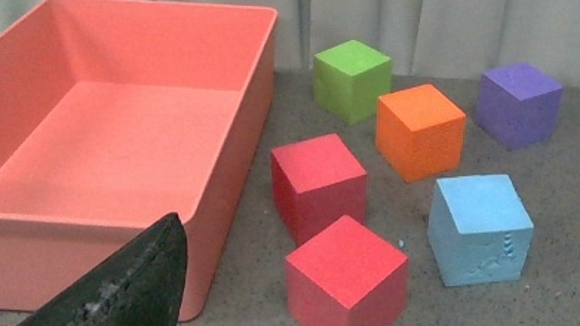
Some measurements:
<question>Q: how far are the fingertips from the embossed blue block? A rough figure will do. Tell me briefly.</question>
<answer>Roughly 0.33 meters.</answer>
